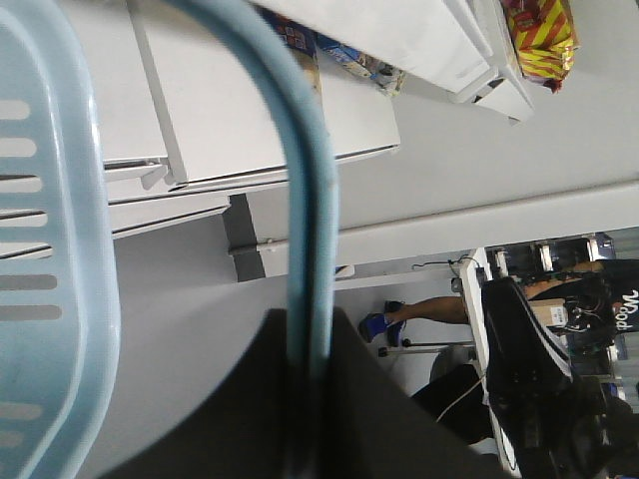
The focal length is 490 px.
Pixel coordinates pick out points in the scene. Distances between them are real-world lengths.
Input: Tell me the distance between point (522, 355) and point (67, 188).
Output: 30.5 cm
Input: How much distance separates the camera from point (522, 23)?
Output: 53.0 cm
Input: When you look at this picture and think about how far things are from the camera, which would you say is nearer, point (197, 307) or point (194, 55)?
Output: point (194, 55)
Input: I want to know how far point (67, 188) is from the camera.
Output: 23.9 cm
Input: Seen from the camera, which is farther off, point (306, 91) or point (522, 355)?
Output: point (522, 355)
Input: Point (522, 23) to point (197, 307), how far?
Output: 115.1 cm
